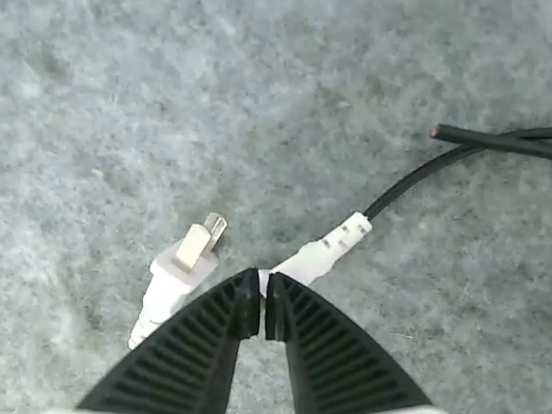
How far away from the viewer does the white two-prong plug at pixel x=179, y=263 sit in centimetres? Round it. 14
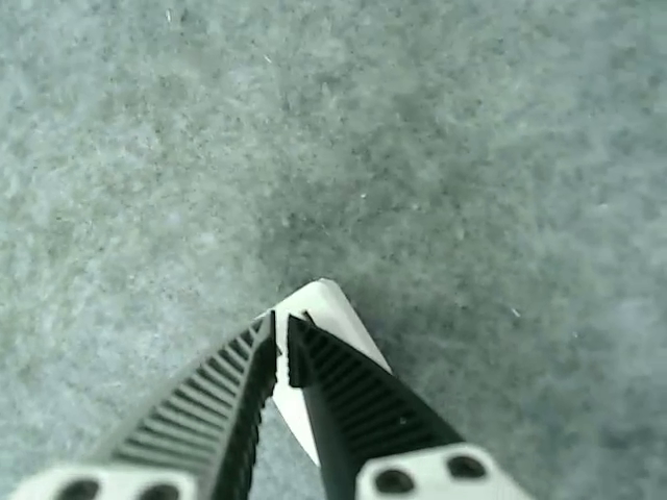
How far away from the viewer does point x=78, y=235 sit in centimetres? Round it. 15
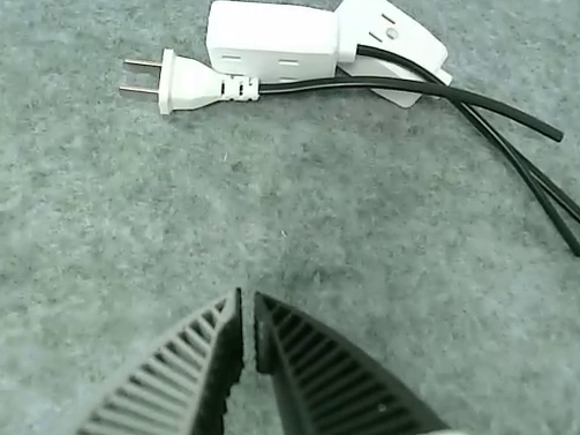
How far away from the viewer does point x=574, y=77 sit in centimetres? Round it. 20
